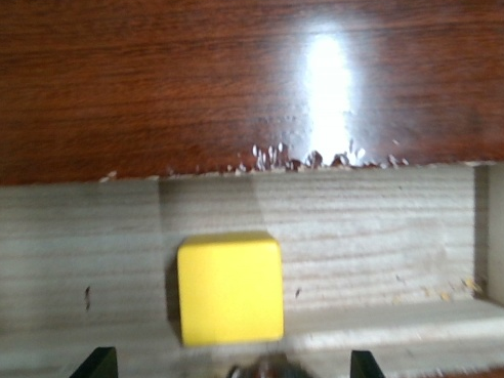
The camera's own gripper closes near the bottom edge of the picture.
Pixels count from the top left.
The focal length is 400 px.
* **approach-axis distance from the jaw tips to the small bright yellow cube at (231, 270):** 2.9 centimeters
